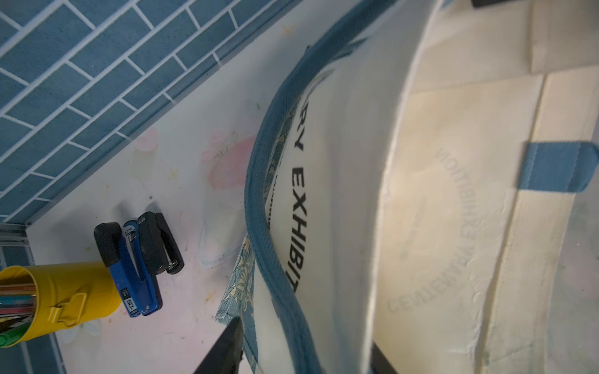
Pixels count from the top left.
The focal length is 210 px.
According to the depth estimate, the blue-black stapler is 360 millimetres from the camera.
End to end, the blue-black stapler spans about 147 millimetres.
